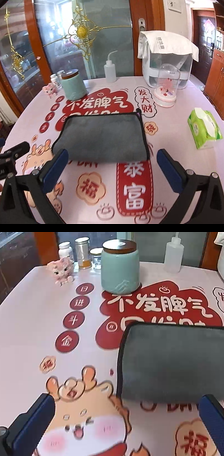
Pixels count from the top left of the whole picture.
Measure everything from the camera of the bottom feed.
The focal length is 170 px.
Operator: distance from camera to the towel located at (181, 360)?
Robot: The towel located at (181, 360) sits 12.5 inches from the camera.
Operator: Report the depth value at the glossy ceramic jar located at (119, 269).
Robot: From the look of it, the glossy ceramic jar located at (119, 269) is 16.0 inches from the camera.
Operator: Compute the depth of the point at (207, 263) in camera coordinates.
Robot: The image puts the point at (207, 263) at a depth of 22.9 inches.
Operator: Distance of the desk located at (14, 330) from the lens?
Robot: From where the picture was taken, the desk located at (14, 330) is about 16.5 inches away.
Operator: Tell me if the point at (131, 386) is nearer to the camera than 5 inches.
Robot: no
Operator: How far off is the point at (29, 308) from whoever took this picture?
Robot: In camera coordinates, the point at (29, 308) has a depth of 18.5 inches.
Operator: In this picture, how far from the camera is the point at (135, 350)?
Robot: From where the picture was taken, the point at (135, 350) is about 13.3 inches away.
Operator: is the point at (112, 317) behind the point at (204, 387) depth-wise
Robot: yes
